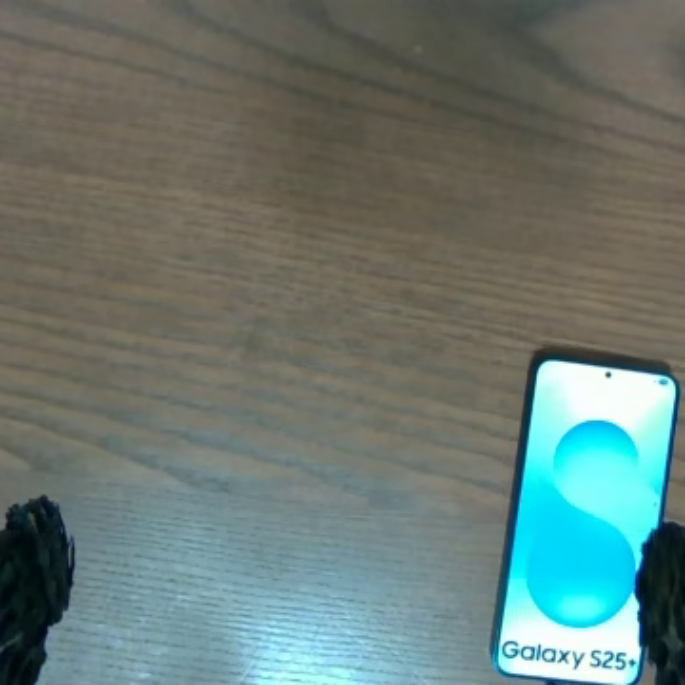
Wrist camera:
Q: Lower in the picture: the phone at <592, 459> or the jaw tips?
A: the jaw tips
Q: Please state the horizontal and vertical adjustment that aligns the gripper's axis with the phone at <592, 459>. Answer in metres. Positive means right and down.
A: (0.118, 0.113)
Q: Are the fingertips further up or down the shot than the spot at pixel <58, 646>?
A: up
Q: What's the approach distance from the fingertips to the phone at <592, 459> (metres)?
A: 0.177
